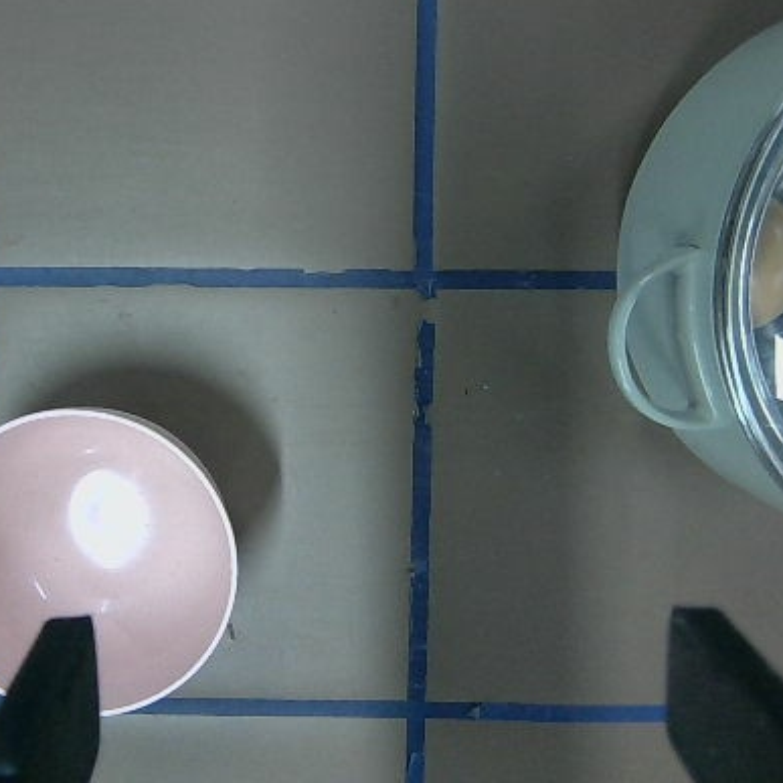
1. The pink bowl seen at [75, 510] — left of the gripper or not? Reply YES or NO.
YES.
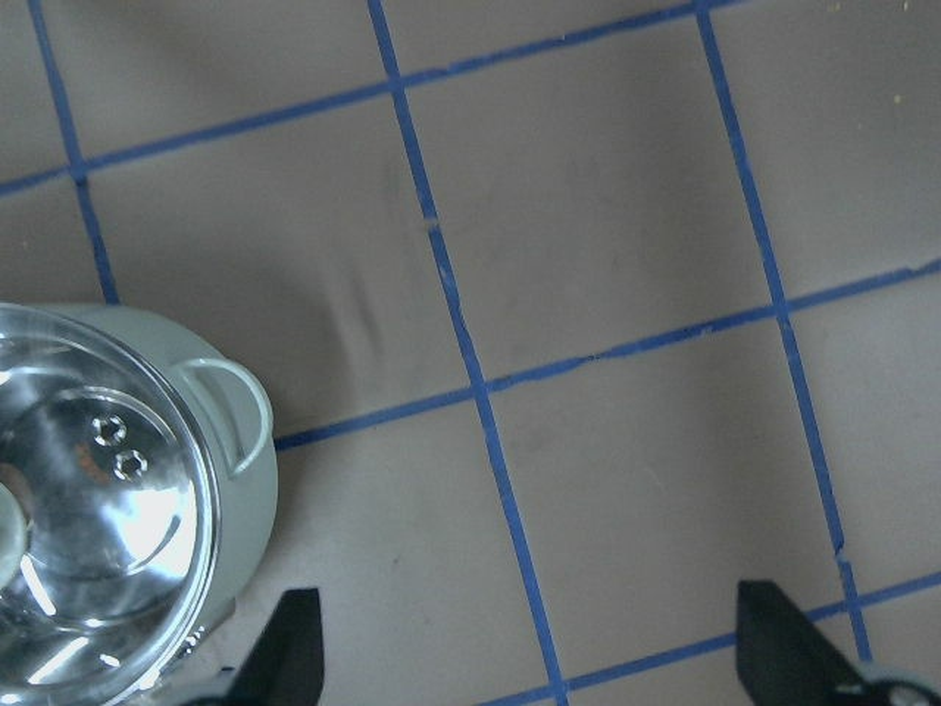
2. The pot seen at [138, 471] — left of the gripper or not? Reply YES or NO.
YES.
